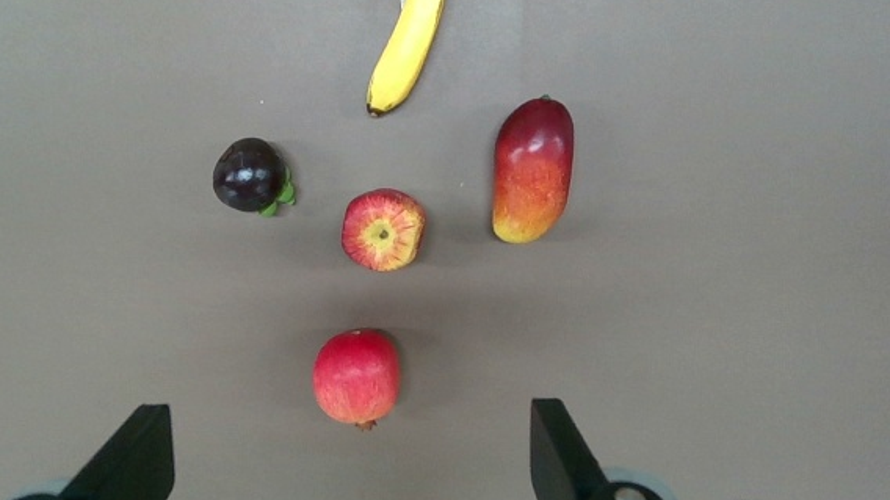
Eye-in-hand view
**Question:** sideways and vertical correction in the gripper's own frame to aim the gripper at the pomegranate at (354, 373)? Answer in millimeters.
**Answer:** Left: 22 mm, down: 122 mm

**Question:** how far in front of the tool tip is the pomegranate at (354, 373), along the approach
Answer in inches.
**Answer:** 12.9 in

